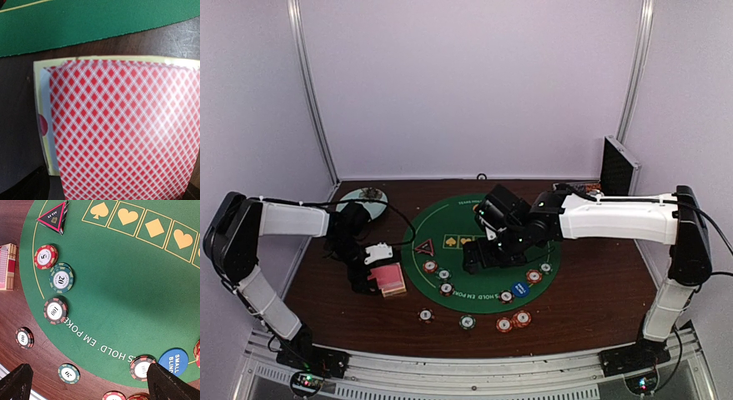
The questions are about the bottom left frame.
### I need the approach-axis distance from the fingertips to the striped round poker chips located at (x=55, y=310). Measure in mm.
121

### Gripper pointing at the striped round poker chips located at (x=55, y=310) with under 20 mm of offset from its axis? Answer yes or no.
no

